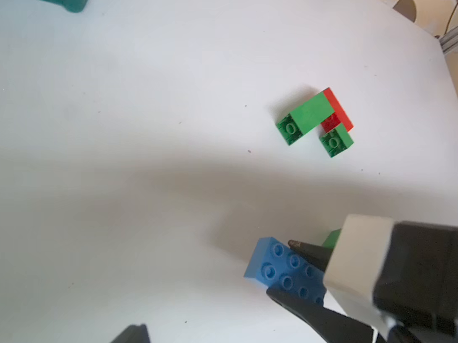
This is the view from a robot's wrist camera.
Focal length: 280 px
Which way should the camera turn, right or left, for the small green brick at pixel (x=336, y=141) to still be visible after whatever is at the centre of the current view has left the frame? Right.
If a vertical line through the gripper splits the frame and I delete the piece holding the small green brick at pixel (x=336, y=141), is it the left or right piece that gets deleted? Right.
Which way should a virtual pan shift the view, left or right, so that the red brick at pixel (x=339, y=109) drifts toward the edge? Left.
